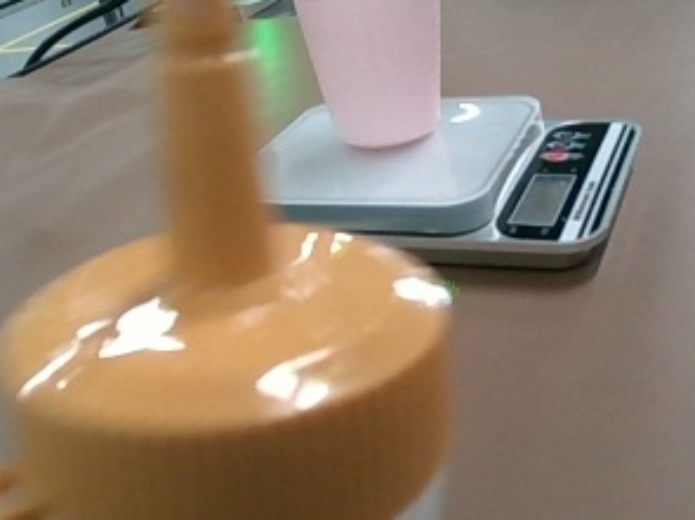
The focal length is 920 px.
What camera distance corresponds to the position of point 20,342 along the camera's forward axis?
0.100 meters

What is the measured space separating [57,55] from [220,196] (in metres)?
0.914

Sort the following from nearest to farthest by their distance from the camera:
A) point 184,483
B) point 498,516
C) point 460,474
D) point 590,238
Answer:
point 184,483
point 498,516
point 460,474
point 590,238

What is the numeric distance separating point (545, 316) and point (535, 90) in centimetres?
29.0

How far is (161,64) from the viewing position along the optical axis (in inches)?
3.70

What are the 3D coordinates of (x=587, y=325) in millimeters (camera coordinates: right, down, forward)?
(99, 27, 375)

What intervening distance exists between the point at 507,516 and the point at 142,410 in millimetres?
223

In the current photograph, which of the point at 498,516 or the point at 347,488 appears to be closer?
the point at 347,488

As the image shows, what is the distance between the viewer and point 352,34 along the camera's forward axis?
1.458ft

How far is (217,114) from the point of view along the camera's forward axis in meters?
0.095

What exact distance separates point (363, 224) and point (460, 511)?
0.575ft

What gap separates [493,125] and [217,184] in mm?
410

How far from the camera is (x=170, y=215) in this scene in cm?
10.0

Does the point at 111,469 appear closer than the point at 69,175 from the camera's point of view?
Yes

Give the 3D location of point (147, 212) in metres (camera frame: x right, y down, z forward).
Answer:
(-0.123, -0.029, 0.561)

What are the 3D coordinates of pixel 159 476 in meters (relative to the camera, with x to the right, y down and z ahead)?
(-0.019, 0.022, 0.090)

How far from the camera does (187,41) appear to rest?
0.092 m

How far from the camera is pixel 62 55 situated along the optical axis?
94.4cm

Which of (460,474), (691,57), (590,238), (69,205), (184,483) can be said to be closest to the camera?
(184,483)

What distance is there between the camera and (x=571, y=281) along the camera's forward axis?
16.05 inches

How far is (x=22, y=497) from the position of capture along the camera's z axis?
0.329 feet

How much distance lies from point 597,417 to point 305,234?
0.242 metres

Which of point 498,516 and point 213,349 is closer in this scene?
point 213,349
